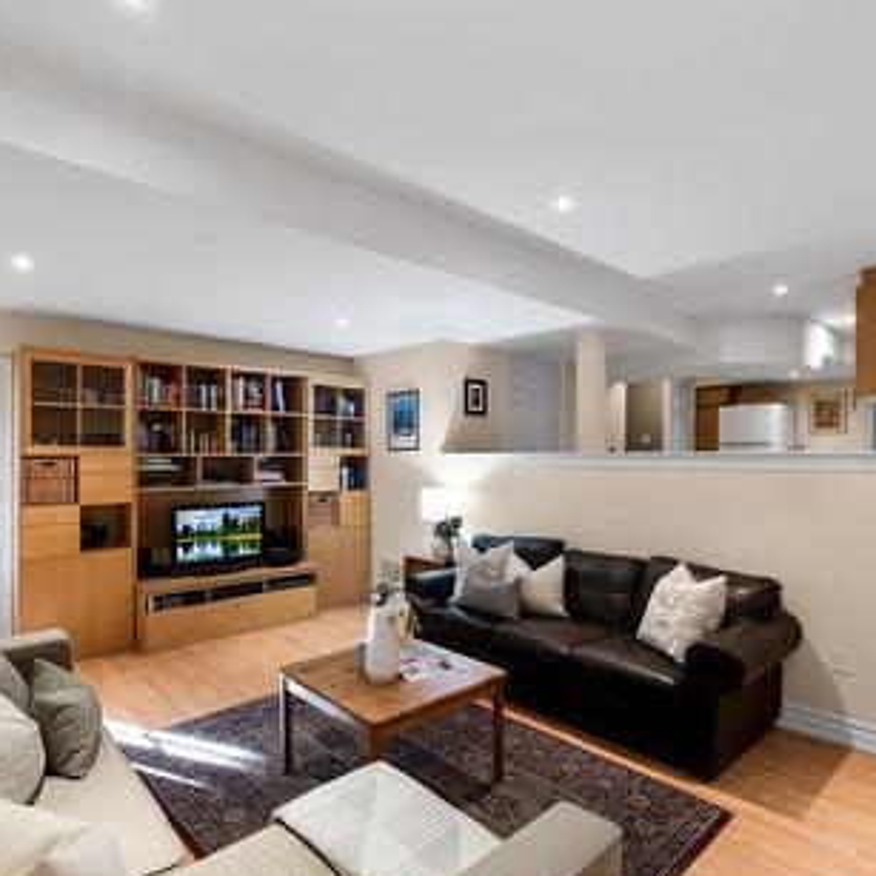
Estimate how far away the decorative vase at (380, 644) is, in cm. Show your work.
Endpoints: (384, 606), (381, 683)
Physical size ≈ 32.6 cm
Size in the image = √((384 − 381)² + (683 − 606)²) = 77 px
Focal length ≈ 610 px
Distance from the camera = focal length × physical size / size in the image = 610 × 32.6 / 77 = 258.3 cm
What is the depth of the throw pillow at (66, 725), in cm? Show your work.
Endpoints: (65, 668), (65, 778)
Physical size ≈ 33.6 cm
Size in the image = 778 − 668 = 110 px
Distance from the camera = focal length × physical size / size in the image = 610 × 33.6 / 110 = 186.3 cm
